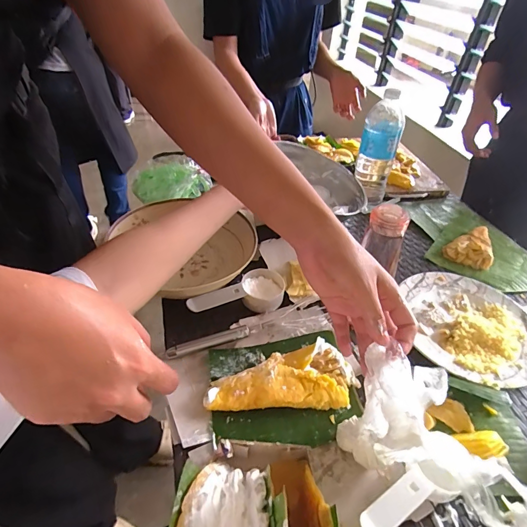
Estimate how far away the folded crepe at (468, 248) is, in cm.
74.4
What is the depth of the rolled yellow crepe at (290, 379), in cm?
46.0
